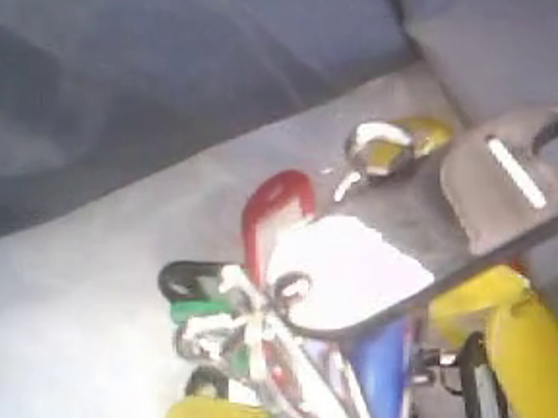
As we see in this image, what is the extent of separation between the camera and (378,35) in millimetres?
220

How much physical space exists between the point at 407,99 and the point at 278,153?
0.040 m

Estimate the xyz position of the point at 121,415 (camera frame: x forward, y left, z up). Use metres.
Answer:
(0.269, 0.043, -0.057)

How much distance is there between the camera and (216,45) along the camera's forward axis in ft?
0.698

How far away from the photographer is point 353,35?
0.218 metres

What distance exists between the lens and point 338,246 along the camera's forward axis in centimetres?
11.6

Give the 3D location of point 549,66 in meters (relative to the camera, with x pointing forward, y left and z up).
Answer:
(0.210, -0.060, 0.032)

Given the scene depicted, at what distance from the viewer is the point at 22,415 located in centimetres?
27.9

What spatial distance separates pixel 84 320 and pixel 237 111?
0.286ft

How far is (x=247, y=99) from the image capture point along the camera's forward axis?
0.738ft

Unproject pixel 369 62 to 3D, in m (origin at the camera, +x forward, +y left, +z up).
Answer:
(0.223, -0.021, 0.034)

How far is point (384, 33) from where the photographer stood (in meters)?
0.220

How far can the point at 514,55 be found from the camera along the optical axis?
21.1cm

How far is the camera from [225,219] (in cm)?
26.8
